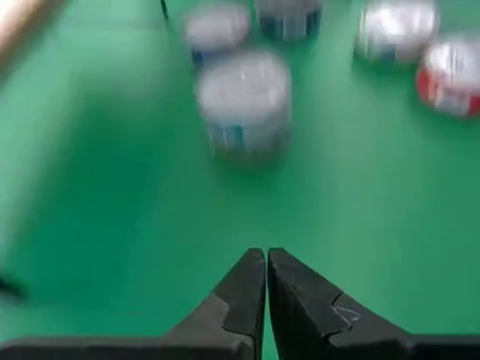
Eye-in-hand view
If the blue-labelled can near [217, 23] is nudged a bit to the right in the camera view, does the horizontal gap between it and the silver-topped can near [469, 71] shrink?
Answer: Yes
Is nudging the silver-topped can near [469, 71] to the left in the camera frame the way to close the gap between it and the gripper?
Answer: Yes
